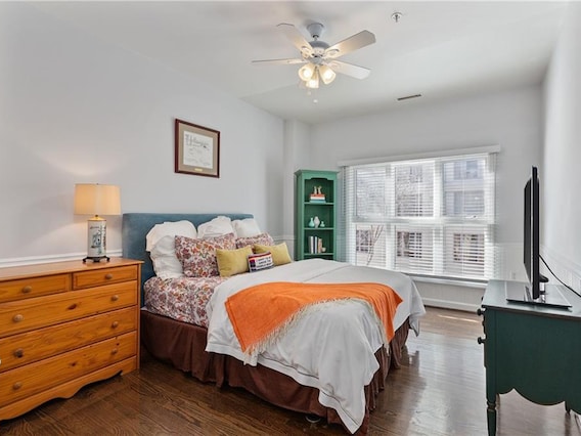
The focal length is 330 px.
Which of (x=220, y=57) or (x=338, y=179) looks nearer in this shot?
(x=220, y=57)

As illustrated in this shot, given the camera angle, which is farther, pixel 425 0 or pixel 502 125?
pixel 502 125

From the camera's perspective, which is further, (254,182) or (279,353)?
(254,182)

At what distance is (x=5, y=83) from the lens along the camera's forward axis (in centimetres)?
241

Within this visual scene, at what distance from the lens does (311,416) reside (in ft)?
6.74

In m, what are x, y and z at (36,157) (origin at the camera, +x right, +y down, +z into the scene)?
(-1.92, -0.46, 2.56)

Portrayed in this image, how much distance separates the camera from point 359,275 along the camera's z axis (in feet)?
9.36

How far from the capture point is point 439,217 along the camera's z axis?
4.45 meters

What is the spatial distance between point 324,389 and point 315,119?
4304mm

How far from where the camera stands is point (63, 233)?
2.72m

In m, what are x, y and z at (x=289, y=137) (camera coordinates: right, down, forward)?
(0.00, -1.28, 5.26)

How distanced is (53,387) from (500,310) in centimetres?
275

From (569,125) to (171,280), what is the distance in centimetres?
337

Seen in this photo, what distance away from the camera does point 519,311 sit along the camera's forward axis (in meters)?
1.56

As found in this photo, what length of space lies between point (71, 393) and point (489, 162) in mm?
4786

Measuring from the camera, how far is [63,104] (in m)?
2.73

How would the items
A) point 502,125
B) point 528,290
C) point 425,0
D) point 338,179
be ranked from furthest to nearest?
point 338,179 > point 502,125 > point 425,0 > point 528,290

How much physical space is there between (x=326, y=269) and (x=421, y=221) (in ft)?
7.15

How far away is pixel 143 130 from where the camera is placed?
10.9 feet

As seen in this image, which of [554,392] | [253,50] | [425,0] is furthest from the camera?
[253,50]

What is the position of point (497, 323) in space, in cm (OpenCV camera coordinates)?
(105, 53, 162)

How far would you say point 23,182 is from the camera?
2499mm

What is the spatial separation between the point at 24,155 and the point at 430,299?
4.67 meters
